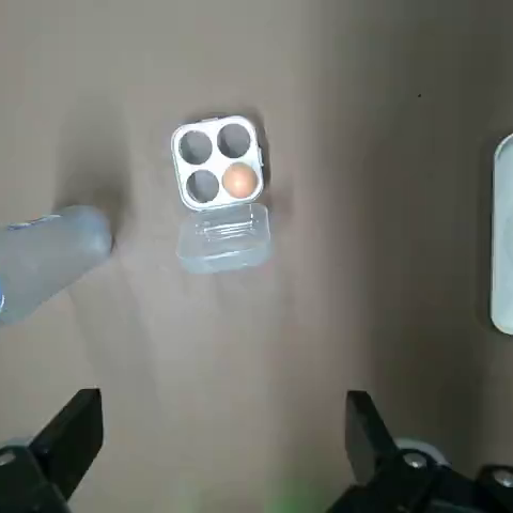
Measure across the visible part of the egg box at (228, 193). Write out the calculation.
Physical size ≈ 10.1 cm
Opposite edges: (181, 198), (261, 190)
Apparent size = √((261 − 181)² + (198 − 190)²) = 80 px
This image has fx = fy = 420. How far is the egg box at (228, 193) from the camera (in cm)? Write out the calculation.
Distance = focal length × physical size / apparent size = 420 × 10.1 / 80 = 53.0 cm
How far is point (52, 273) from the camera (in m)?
0.406
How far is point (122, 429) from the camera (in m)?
0.630
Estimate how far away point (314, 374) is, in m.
0.595
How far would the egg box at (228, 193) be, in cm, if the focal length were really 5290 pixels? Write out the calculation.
Distance = focal length × physical size / apparent size = 5290 × 10.1 / 80 = 667.9 cm
